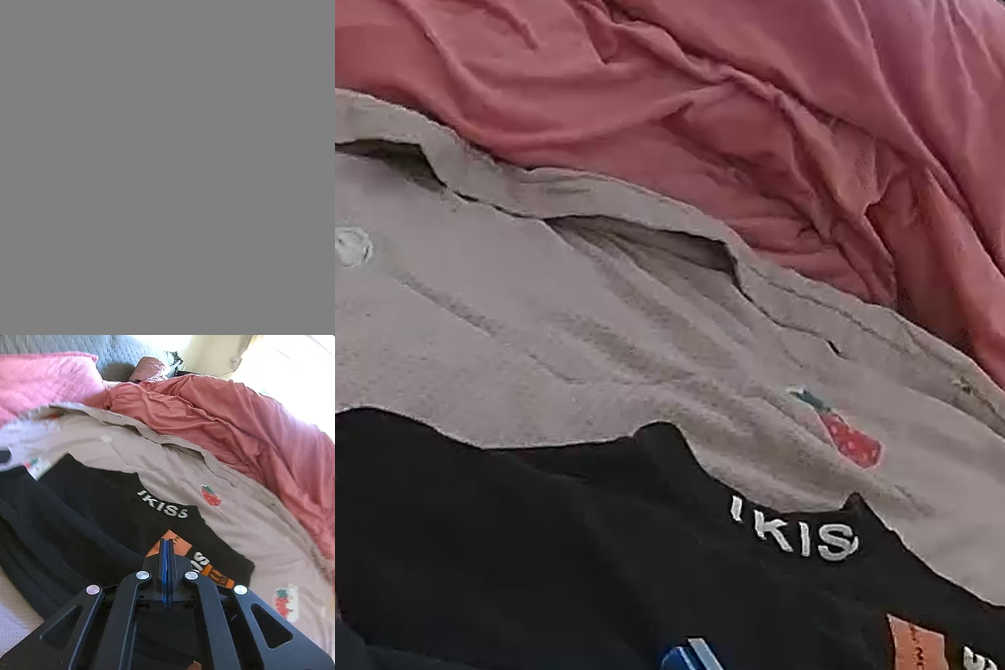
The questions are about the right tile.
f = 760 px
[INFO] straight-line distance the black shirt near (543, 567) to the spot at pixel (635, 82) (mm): 429
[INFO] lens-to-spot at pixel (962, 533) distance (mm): 473
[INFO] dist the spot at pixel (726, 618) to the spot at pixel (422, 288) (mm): 214
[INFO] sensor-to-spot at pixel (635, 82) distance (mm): 559
